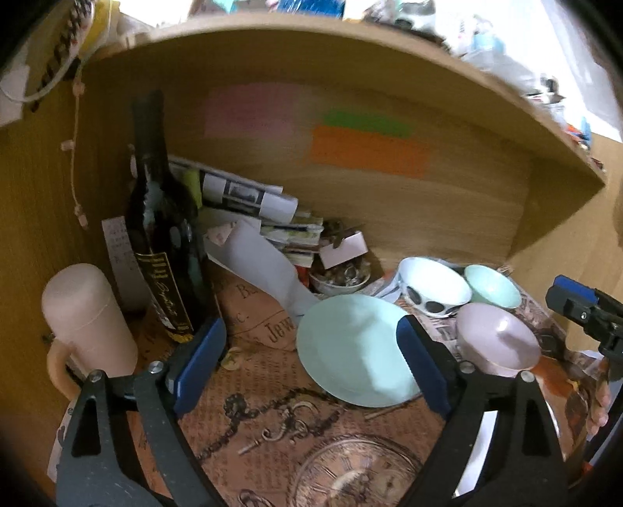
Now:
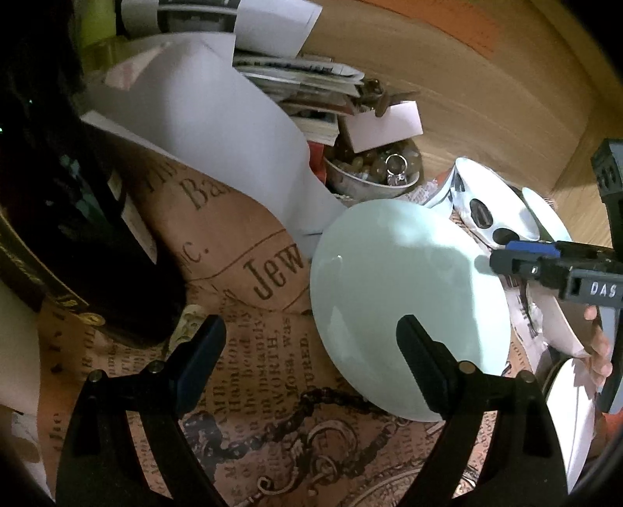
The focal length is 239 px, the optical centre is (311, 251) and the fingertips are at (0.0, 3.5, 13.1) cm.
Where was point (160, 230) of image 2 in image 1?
[224, 306]
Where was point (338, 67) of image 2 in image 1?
[309, 226]
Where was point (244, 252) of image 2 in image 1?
[265, 319]
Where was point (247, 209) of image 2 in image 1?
[267, 300]
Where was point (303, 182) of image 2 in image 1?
[295, 287]
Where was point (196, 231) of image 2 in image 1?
[243, 308]
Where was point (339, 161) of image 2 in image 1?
[318, 274]
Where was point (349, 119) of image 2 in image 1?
[321, 251]
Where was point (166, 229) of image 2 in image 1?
[228, 306]
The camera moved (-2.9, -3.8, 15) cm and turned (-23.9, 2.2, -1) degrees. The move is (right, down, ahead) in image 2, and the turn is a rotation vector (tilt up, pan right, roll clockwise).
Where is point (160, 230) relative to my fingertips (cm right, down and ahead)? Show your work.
Same point in image 1: (224, 306)
Lens distortion: too large to triangulate
Estimated depth ~ 11.3 cm
Right of the camera ~ -8.3 cm
Down from the camera ~ -1.2 cm
From the fingertips = (right, down, depth) - fingertips = (-8.3, -1.2, 11.3) - (0.0, 3.5, 13.1) = (-8.3, -4.7, -1.8) cm
Between the fingers? no
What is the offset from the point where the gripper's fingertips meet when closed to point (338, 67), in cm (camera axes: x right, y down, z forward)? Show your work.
Same point in image 1: (309, 226)
Lens distortion: too large to triangulate
Estimated depth ~ 12.2 cm
Right of the camera ~ 1.8 cm
Down from the camera ~ -12.1 cm
From the fingertips = (right, down, depth) - fingertips = (1.8, -12.1, 12.2) - (0.0, 3.5, 13.1) = (1.8, -15.6, -0.9) cm
Between the fingers? no
